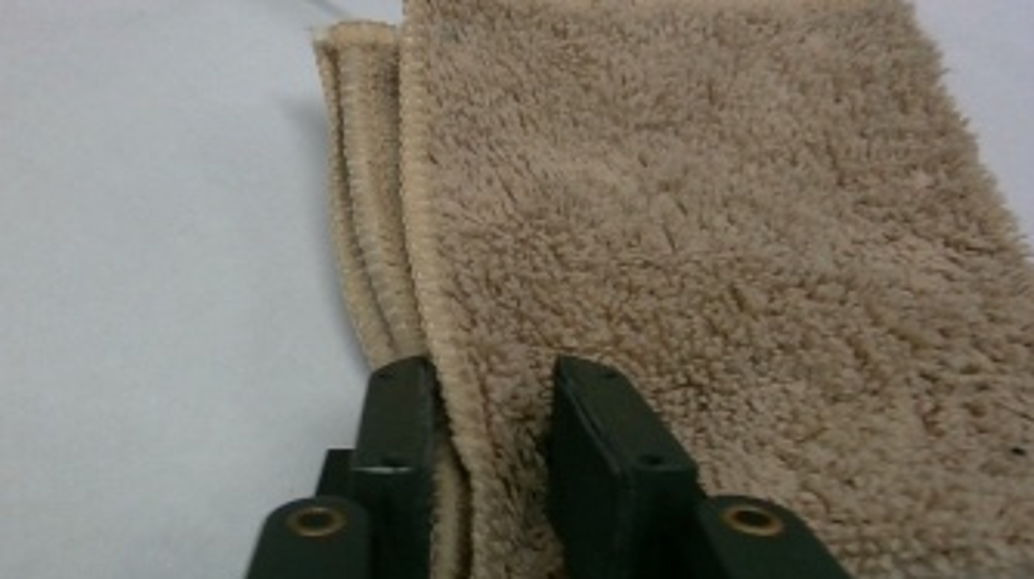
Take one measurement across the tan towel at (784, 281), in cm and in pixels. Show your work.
True span ≈ 11.4 cm
Edge pixels: (357, 329), (1028, 255)
Apparent span = √((1028 - 357)² + (329 - 255)²) = 675 px
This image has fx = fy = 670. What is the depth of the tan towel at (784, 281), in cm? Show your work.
Distance = focal length × true span / apparent span = 670 × 11.4 / 675 = 11.3 cm
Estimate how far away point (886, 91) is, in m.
0.135
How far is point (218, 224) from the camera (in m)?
0.137
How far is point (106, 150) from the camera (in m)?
0.143
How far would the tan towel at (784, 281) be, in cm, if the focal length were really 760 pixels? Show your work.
Distance = focal length × true span / apparent span = 760 × 11.4 / 675 = 12.8 cm
